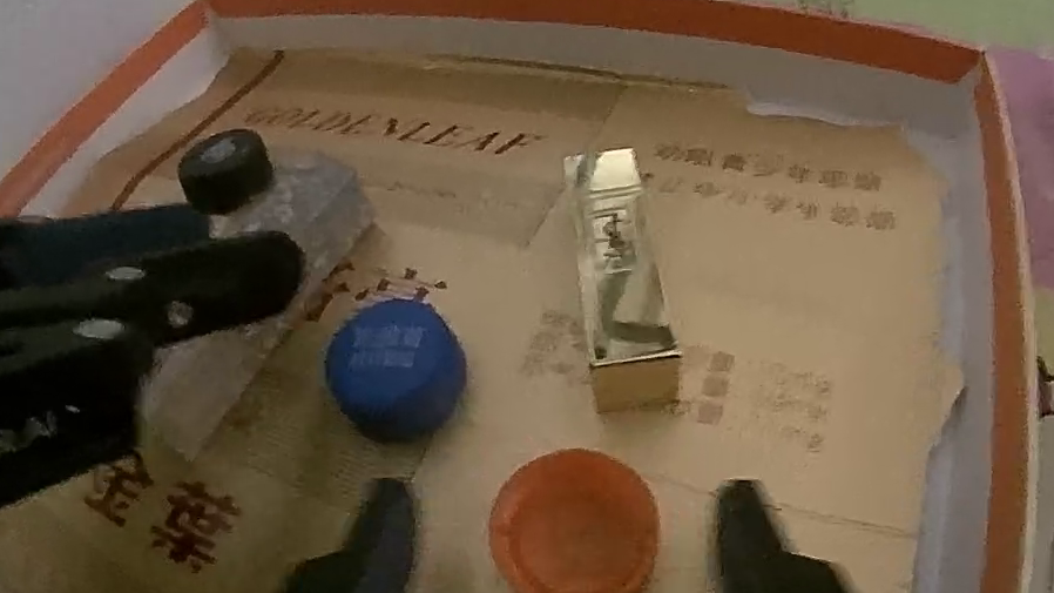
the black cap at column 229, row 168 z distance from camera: 19.7 cm
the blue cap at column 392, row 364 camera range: 14.7 cm
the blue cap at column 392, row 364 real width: 2.9 cm
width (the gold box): 1.6 cm
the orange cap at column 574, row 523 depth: 12.6 cm
